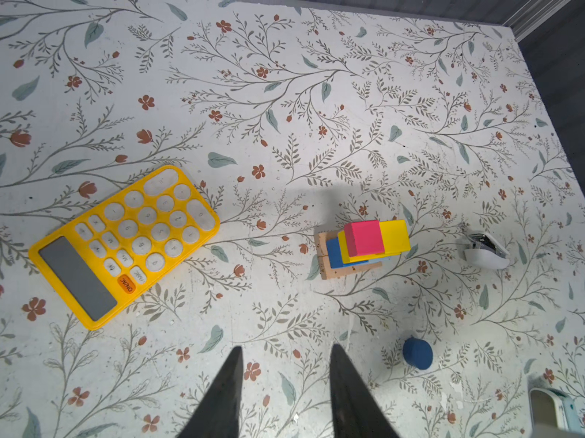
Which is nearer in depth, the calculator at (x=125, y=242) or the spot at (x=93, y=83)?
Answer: the calculator at (x=125, y=242)
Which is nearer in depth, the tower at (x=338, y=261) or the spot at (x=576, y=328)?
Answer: the tower at (x=338, y=261)
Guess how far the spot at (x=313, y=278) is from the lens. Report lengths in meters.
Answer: about 0.285 m
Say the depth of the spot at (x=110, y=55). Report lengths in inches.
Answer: about 10.7 in
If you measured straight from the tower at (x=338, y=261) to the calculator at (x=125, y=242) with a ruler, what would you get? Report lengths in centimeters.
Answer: about 20.7 cm
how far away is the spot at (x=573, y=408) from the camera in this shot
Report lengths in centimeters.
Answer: about 31.6 cm
